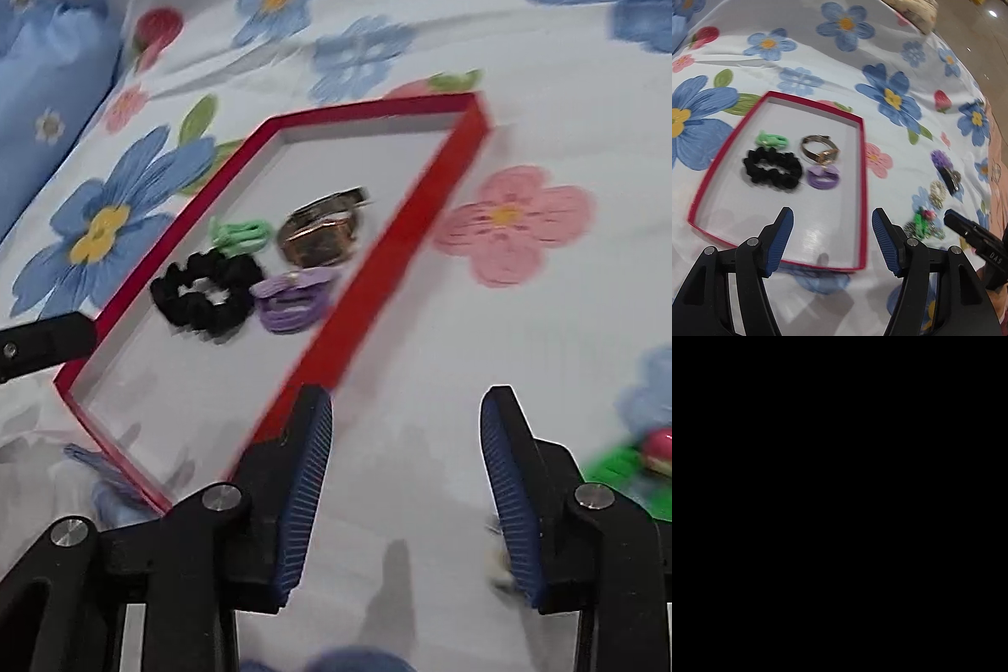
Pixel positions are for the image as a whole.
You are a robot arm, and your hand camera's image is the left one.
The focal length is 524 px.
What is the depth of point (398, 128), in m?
0.36
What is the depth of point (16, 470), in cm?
24.3
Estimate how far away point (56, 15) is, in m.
0.65
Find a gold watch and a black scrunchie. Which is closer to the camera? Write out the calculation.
Gold watch: at (322, 229), depth ≈ 29.0 cm
Black scrunchie: at (205, 293), depth ≈ 32.9 cm
Compare the depths: 29.0 < 32.9
Answer: gold watch
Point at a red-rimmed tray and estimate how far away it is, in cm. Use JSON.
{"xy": [389, 259], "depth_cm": 25.9}
